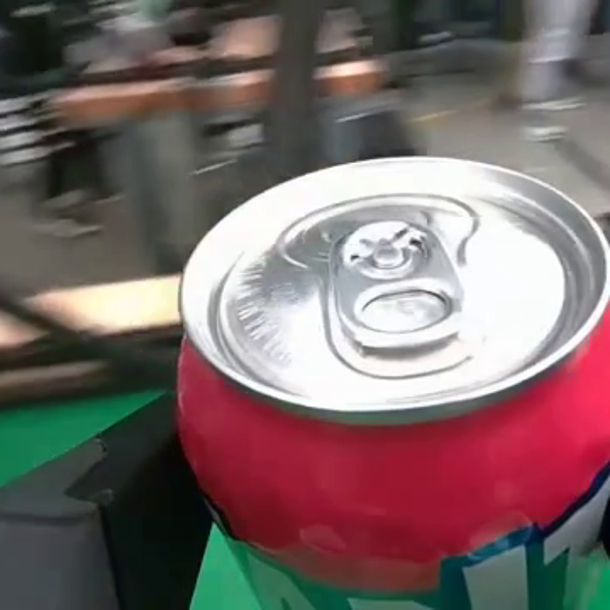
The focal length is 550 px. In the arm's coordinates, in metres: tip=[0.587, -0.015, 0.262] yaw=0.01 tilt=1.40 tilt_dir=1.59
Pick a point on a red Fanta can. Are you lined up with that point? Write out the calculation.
Red Fanta can: pixel (405, 365)
Where the gripper would land, going straight down: (409, 392)
Offset right in the image ≈ -0.002 m
Offset up in the image ≈ -0.035 m (measured in the arm's xy plane; from this camera angle, the point appears above the landing spot)
Image right, in the arm's axes = (cos(yaw), sin(yaw)) = (cos(0.01), sin(0.01)) = (1.000, 0.010)
Image up, in the arm's axes = (-sin(yaw), cos(yaw)) = (-0.010, 1.000)
Move = offset right * image right + offset up * image up = -0.002 * (1.000, 0.010) + (-0.035) * (-0.010, 1.000) = (-0.002, -0.035) m
New position = tip + move = (0.587, -0.015) + (-0.002, -0.035) = (0.585, -0.050) m
Length of the move = sqrt((-0.002)^2 + (-0.035)^2) = 0.035 m
Lined up (within 0.02 m)? 0.035 >= 0.02, so no
